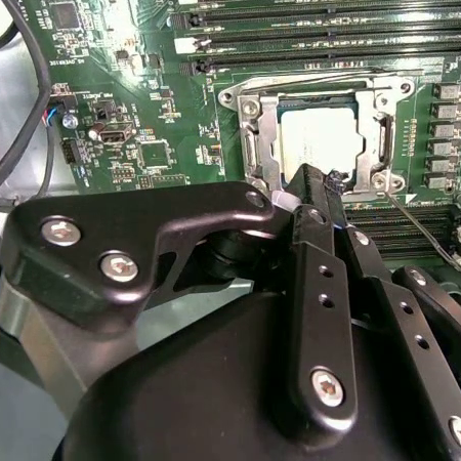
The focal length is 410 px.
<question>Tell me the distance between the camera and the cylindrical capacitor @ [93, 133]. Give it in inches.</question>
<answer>Approximately 8.4 inches.</answer>
